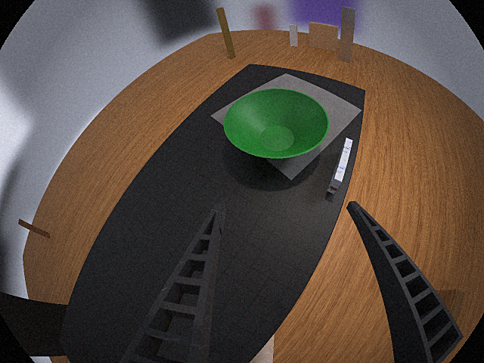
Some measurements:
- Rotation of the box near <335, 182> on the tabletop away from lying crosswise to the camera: 58 deg
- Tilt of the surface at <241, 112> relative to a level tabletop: 49 deg
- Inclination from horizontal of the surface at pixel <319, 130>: 50 deg
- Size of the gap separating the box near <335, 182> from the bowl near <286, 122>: 4.8 centimetres
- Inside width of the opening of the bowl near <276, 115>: 22.9 centimetres
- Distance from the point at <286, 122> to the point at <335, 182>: 21.4 centimetres
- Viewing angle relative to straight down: 31 deg
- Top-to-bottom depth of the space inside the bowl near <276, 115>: 7.3 centimetres
